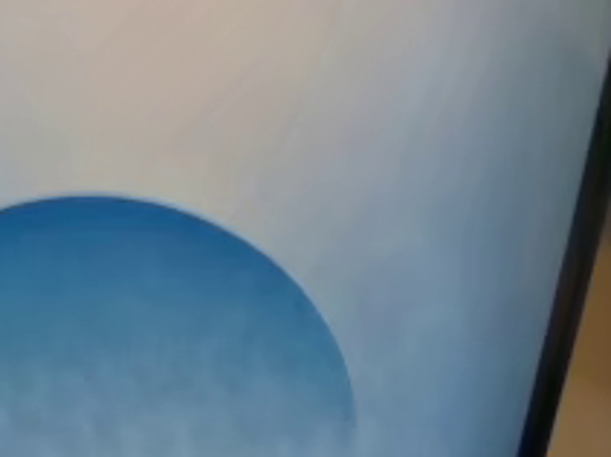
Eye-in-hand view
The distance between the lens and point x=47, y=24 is 6.9 cm.
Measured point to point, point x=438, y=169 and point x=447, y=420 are 2.2 cm apart.
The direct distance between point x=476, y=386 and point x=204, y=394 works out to 2.3 cm.
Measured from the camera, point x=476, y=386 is 8.4 cm away.
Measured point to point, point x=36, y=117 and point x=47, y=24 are 0.7 cm apart.
